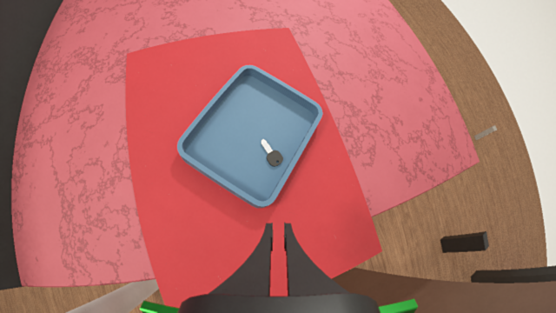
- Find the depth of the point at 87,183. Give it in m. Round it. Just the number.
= 0.24
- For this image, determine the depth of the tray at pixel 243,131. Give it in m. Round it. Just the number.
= 0.30
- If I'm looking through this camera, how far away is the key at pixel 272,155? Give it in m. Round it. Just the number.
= 0.30
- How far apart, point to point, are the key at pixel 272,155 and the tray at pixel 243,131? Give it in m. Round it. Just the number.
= 0.05
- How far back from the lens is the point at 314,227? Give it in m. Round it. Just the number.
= 0.29
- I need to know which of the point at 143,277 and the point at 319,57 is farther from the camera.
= point at 319,57
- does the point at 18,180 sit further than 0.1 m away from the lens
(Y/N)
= Y
